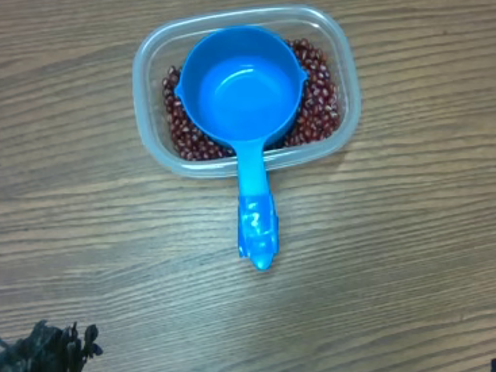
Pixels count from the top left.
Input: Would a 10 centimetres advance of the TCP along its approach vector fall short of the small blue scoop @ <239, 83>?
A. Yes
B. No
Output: A.
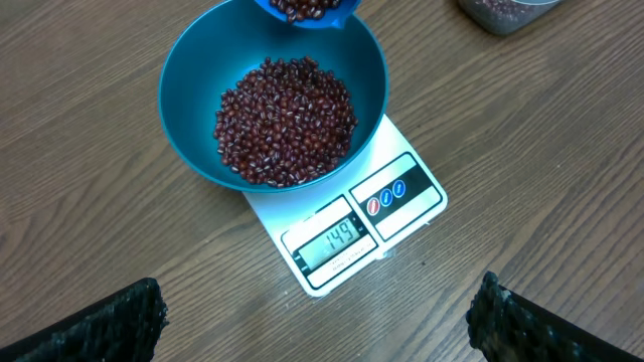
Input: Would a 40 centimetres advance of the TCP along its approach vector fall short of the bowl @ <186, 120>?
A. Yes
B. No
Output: B.
